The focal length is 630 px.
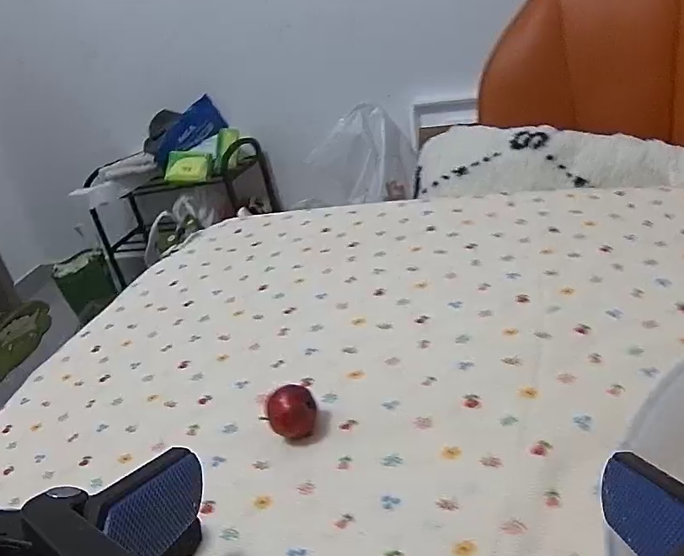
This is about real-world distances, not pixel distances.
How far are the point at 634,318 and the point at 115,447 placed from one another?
274 mm

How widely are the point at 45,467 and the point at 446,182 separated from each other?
573 millimetres

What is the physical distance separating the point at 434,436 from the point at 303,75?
166.7cm

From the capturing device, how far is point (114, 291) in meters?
2.132

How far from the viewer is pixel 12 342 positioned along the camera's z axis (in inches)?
88.20

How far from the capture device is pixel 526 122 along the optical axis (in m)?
0.754

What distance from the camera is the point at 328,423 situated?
28.2cm

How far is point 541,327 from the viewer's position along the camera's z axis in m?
0.306

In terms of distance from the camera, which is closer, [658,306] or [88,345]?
[658,306]

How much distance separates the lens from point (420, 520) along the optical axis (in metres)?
0.219

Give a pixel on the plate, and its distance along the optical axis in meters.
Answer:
(676,406), 0.185 meters

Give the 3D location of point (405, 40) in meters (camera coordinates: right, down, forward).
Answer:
(0.163, -0.649, 1.623)

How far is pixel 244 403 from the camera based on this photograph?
0.312 meters

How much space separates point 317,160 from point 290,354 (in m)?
1.302

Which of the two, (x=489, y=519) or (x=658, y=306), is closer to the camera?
(x=489, y=519)

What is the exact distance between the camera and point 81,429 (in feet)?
1.071

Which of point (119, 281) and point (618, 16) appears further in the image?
point (119, 281)

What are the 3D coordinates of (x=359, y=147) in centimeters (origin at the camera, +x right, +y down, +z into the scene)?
(4.1, -33.1, 156.8)
